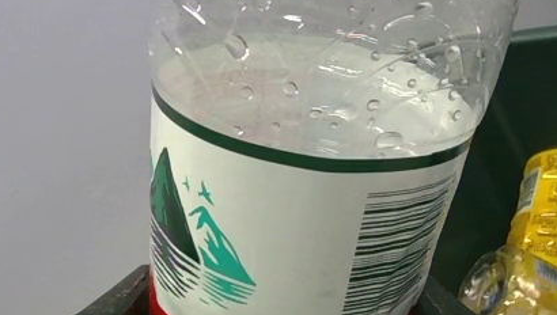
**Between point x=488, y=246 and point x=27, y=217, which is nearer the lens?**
point x=488, y=246

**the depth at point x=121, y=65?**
I'd say 0.79 meters.

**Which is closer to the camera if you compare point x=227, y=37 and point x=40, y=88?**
Point x=227, y=37 is nearer the lens.

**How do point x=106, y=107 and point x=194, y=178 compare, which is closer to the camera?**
point x=194, y=178

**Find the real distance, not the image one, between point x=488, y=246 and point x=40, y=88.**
0.56 meters

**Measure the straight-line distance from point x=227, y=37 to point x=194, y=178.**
~0.02 meters

